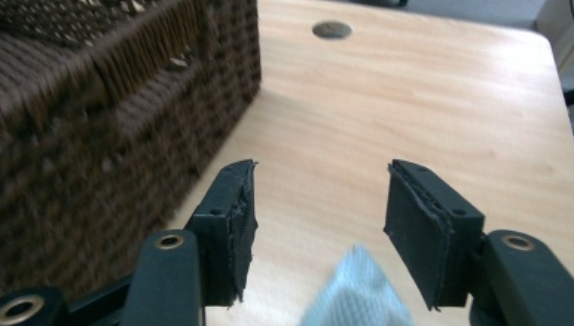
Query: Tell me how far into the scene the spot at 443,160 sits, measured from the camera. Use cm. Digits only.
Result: 25.6
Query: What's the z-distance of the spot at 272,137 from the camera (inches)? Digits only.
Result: 10.9
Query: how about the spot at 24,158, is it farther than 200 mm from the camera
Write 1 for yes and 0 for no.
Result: 0
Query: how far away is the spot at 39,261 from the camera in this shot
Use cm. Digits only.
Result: 14.2
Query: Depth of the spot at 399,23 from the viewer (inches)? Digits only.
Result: 16.3
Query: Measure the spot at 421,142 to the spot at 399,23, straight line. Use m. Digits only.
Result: 0.220
